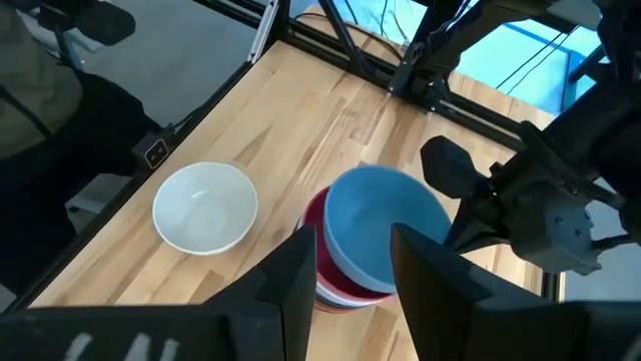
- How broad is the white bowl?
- 0.15 m.
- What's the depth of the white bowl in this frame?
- 0.53 m.
